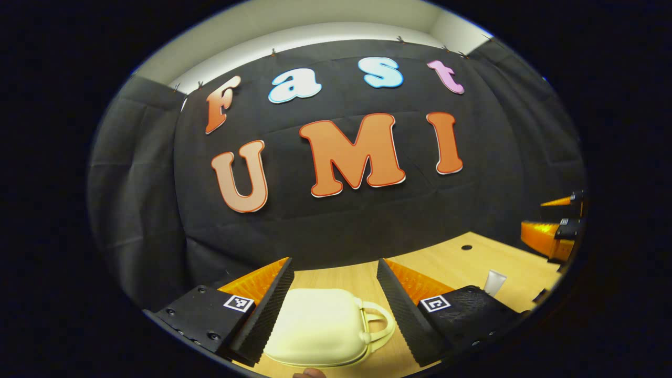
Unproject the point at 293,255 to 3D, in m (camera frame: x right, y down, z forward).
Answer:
(-0.202, 0.349, 0.739)

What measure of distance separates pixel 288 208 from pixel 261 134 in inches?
14.99

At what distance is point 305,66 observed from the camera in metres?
0.551

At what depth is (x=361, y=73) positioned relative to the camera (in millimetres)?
555

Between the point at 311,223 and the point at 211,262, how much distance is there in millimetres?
640

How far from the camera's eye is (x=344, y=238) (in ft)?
2.382

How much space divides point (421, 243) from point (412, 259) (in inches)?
4.67

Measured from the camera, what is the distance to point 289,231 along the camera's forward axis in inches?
28.24

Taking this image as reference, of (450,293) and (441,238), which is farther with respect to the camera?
(441,238)

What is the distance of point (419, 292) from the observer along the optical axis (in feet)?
0.266

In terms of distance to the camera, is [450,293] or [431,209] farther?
[431,209]

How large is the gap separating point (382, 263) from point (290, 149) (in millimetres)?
620

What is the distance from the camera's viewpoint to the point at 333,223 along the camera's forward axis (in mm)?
713

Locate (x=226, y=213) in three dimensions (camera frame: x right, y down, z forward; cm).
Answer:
(-52.8, 12.1, 68.9)

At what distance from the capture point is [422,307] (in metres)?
0.061

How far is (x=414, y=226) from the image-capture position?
676mm
